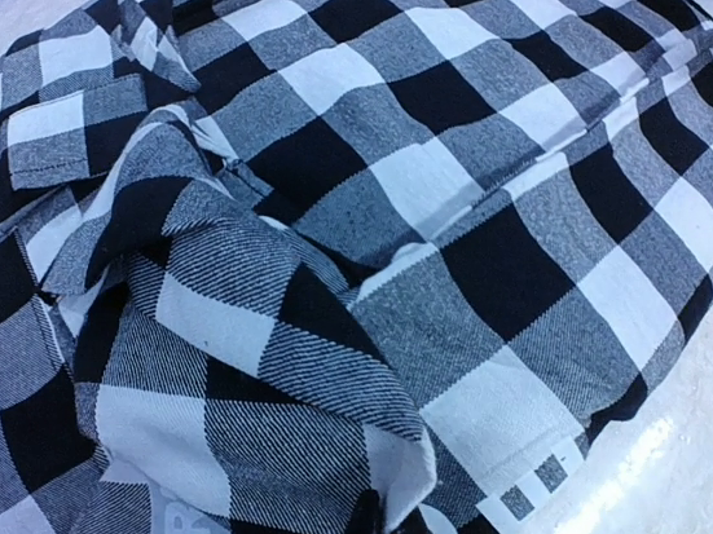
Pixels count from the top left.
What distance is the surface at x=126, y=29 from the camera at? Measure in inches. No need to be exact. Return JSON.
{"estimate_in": 8}

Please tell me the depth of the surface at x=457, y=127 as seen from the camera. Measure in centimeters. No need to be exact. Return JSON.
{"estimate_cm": 20}

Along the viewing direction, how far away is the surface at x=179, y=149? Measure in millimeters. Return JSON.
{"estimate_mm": 137}

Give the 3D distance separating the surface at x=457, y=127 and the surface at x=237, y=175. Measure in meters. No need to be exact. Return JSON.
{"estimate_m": 0.10}

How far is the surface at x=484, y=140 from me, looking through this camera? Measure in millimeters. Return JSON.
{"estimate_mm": 193}

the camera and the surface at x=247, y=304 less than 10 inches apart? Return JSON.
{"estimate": true}

